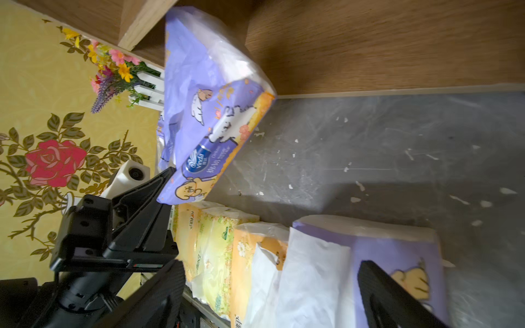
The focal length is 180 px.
I need the approach-axis distance from the fingertips to the lavender tissue box seen at column 209, row 114. Report lengths in centimeters.
7.1
How far must the arm move sideways so the gripper is aligned with the lavender tissue box seen at column 209, row 114 (centimeters)? Positive means right.
-4.3
